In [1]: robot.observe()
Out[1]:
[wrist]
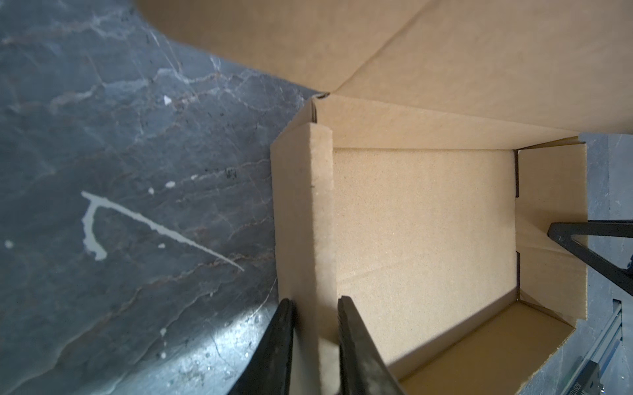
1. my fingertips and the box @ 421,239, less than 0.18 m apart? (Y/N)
Y
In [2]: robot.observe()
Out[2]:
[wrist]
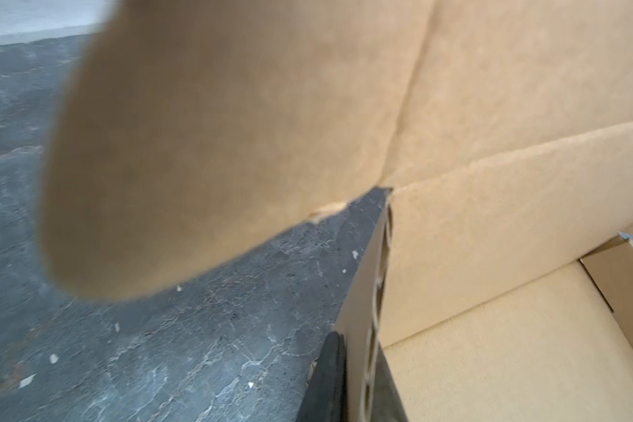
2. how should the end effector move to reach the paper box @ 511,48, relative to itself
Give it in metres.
right by 0.025 m; up by 0.082 m; back by 0.011 m
